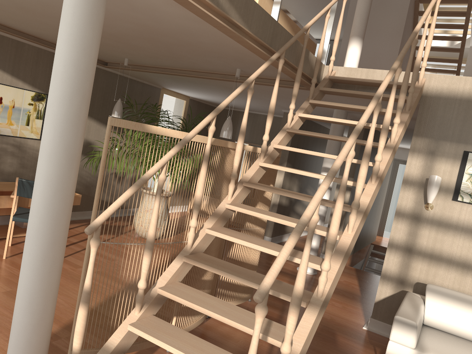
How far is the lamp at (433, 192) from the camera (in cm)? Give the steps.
Edge pixels: (436, 175), (427, 210)
Actual size: about 35.3 cm
Size in the image = sqrt((436 - 427)^2 + (210 - 175)^2) = 36 px
Focal length: about 410 px
Distance = focal length * actual size / size in the image = 410 * 35.3 / 36 = 402.0 cm
